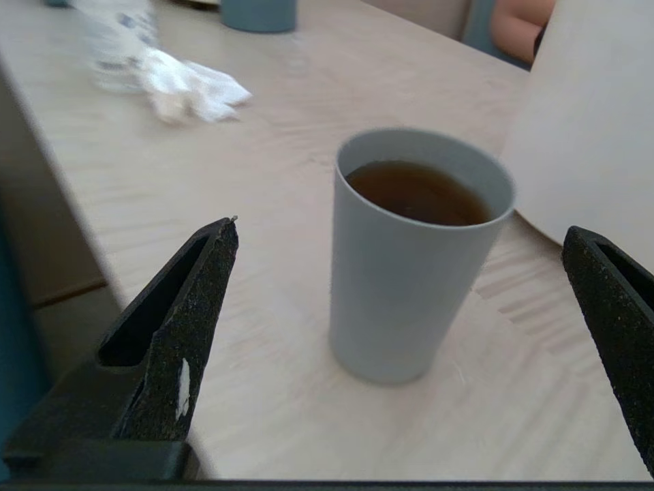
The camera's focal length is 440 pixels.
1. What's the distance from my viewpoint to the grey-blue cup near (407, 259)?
~18 centimetres
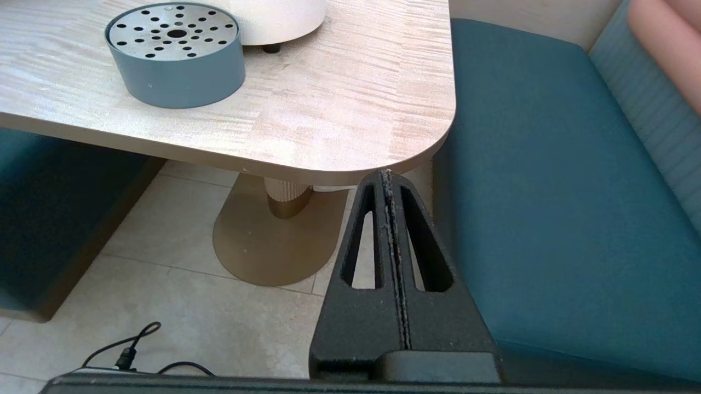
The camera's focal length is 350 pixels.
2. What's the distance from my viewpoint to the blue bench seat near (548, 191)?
~77 centimetres
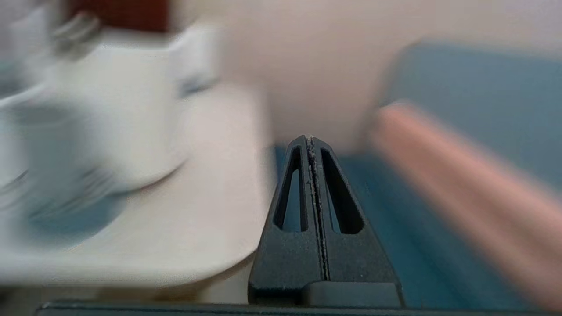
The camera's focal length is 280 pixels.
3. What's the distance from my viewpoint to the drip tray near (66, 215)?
~33 centimetres
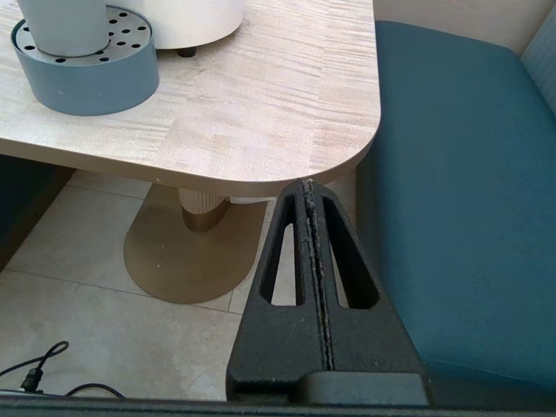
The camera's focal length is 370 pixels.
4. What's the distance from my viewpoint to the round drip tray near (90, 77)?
~31 centimetres
